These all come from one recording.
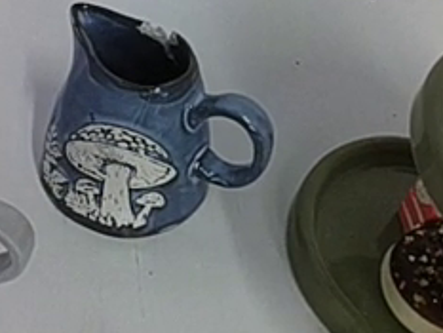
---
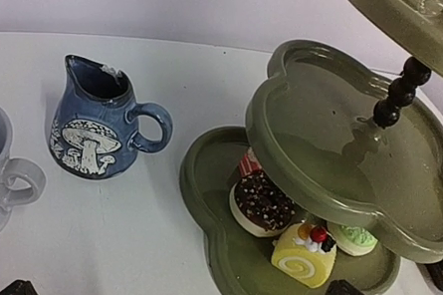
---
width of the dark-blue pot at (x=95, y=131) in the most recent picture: 11.1 cm
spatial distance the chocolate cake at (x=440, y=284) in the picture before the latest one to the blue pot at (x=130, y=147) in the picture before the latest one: 16.7 cm
